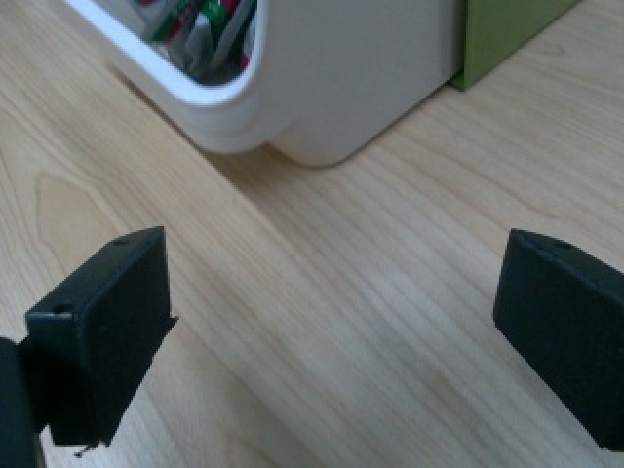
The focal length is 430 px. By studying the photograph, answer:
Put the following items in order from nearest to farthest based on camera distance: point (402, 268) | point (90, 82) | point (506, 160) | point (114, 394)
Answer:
point (114, 394), point (402, 268), point (506, 160), point (90, 82)

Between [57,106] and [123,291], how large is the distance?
0.529 ft

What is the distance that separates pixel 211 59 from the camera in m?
0.134

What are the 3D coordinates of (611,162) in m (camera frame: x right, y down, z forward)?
(0.115, -0.027, 0.169)

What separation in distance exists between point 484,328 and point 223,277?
8.3cm

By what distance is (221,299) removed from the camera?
0.442ft

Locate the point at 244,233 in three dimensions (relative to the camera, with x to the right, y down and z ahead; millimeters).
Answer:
(-24, 0, 149)

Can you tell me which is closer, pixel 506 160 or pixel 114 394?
pixel 114 394

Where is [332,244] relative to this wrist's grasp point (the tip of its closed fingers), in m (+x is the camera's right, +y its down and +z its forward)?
(0.004, -0.003, 0.034)

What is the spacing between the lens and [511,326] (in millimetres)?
92

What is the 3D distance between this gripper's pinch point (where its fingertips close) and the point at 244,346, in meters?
0.038

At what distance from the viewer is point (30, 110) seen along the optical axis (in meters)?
0.187

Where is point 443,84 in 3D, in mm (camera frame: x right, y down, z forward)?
(60, -68, 196)

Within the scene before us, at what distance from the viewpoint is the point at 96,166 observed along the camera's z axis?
0.168 meters

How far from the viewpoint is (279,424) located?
4.50 inches

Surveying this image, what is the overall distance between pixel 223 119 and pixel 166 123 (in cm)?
8.7

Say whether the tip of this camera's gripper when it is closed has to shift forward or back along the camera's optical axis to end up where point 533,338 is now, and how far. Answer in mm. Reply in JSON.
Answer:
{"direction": "back", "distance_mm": 27}

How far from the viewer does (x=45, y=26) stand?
22.7 cm

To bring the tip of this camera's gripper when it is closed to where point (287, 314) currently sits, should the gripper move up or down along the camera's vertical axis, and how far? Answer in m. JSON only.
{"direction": "down", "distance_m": 0.019}

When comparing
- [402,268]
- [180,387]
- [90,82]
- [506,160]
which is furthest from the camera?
[90,82]

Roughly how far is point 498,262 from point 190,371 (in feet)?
0.341

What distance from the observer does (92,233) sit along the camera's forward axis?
0.149m

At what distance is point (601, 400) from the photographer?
2.76 inches

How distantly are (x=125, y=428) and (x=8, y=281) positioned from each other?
6.9 centimetres

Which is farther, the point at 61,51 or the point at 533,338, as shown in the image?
the point at 61,51

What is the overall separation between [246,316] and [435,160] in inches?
3.76

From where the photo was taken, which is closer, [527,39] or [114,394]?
[114,394]
